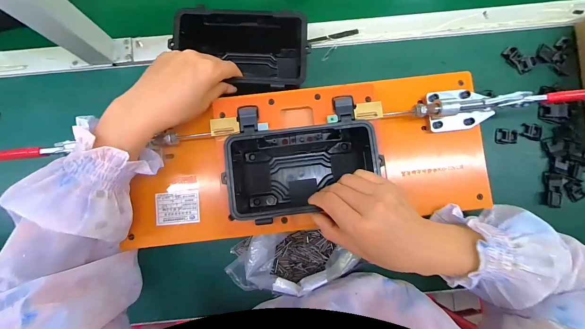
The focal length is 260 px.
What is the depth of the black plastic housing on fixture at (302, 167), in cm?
34.3
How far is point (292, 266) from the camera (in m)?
0.347
